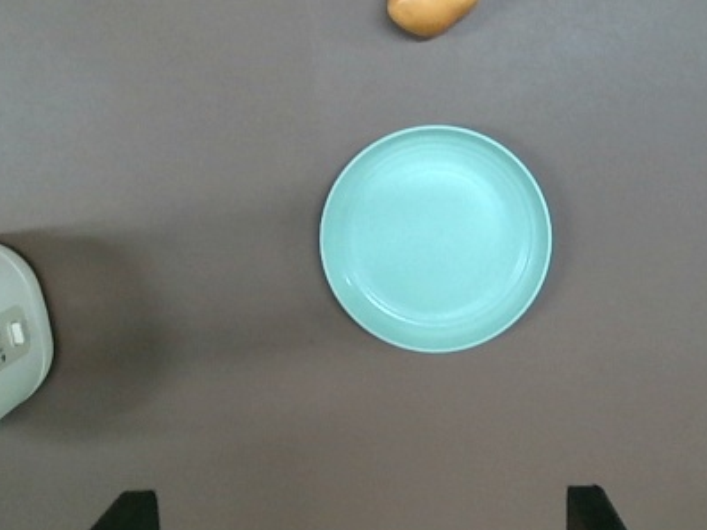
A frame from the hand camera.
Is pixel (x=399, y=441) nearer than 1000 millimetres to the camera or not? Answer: yes
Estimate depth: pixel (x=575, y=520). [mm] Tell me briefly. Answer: Pixel (x=575, y=520) has a depth from the camera of 127 millimetres.
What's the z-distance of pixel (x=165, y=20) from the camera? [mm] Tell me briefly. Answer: Pixel (x=165, y=20) lies at roughly 598 millimetres from the camera.
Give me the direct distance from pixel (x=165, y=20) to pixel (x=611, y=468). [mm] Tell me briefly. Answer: A string stretched from pixel (x=165, y=20) to pixel (x=611, y=468) would measure 575 millimetres.
